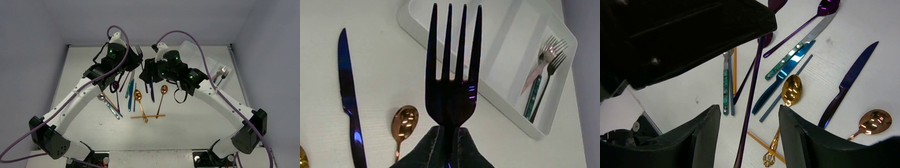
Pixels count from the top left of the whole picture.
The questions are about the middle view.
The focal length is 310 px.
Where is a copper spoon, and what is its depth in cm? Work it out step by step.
Position in the image: (403, 124)
Endpoints: (391, 127), (409, 136)
Size in the image = √((409 - 391)² + (136 - 127)²) = 20 px
True size ≈ 2.8 cm
Depth = focal length × true size / size in the image = 310 × 2.8 / 20 = 43.4 cm
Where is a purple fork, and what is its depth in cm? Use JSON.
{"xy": [453, 90], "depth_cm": 13.6}
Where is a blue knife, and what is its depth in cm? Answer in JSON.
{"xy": [348, 94], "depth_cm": 41.4}
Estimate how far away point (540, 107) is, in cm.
64.5
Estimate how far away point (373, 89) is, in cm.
43.8
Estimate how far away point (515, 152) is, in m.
0.585
